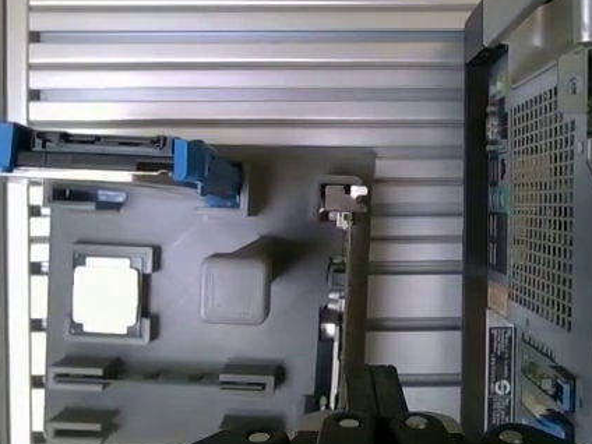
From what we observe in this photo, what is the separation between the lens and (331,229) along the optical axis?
1.224 feet

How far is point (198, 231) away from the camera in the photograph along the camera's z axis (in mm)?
376

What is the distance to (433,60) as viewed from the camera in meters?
0.37

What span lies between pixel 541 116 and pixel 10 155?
0.24 m

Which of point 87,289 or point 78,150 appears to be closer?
point 78,150

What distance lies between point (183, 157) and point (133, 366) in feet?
0.71

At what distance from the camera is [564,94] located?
0.716ft

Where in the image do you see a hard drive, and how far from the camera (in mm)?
(81, 151), 231 mm

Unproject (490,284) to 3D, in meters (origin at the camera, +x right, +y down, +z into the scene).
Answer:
(0.125, 0.040, 0.347)

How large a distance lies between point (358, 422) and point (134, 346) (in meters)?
0.30

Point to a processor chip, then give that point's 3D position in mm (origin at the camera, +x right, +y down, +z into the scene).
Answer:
(111, 295), at (-120, 47, 367)

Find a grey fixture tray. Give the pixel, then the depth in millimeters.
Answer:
[291, 193], 373 millimeters

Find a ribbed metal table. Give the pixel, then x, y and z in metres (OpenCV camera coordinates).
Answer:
(235, 11), at (-0.041, -0.144, 0.378)

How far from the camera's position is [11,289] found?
39.3 cm

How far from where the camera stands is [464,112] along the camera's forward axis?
352 mm

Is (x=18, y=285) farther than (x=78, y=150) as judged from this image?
Yes

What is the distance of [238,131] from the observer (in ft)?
1.25

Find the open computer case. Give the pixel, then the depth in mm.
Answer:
[555,151], 247 mm

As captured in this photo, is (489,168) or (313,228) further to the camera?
(313,228)

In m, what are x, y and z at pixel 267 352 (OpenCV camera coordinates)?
(-0.019, 0.088, 0.379)

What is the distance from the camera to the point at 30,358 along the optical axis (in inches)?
15.55

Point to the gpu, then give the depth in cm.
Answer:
[338, 292], 30.1 cm

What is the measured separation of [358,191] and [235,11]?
0.637ft
